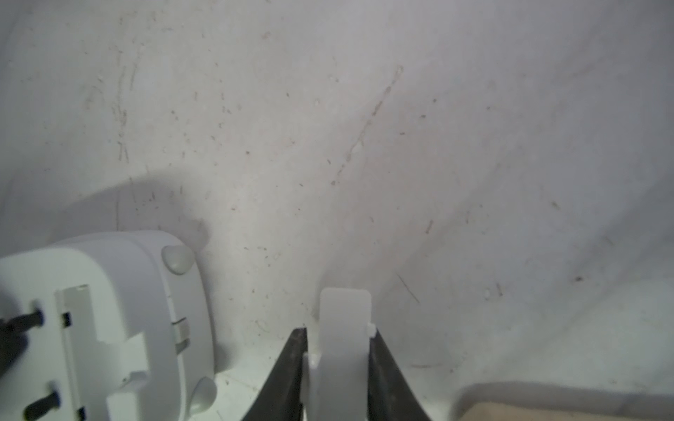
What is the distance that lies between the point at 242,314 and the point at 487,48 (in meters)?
0.15

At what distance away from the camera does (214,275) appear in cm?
11.9

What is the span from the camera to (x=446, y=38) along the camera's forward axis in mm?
96

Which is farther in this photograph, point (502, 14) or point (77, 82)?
point (77, 82)

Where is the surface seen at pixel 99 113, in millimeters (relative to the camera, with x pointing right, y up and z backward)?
(-130, 48, -131)

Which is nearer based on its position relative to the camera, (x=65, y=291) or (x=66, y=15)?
(x=65, y=291)

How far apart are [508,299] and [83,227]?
217 mm

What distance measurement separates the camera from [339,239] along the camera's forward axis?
106 millimetres

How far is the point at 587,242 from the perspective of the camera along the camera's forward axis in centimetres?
8.7

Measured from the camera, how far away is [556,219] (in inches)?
3.52

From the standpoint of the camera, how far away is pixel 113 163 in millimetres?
130

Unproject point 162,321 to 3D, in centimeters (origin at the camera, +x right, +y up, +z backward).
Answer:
(-6.9, -4.4, -9.6)

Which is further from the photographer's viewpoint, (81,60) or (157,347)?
(81,60)

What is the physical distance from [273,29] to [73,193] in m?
0.14

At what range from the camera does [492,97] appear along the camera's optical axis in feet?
0.30

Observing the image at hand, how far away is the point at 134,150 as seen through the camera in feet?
0.41

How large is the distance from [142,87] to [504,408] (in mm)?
214

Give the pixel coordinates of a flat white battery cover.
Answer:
[344,310]
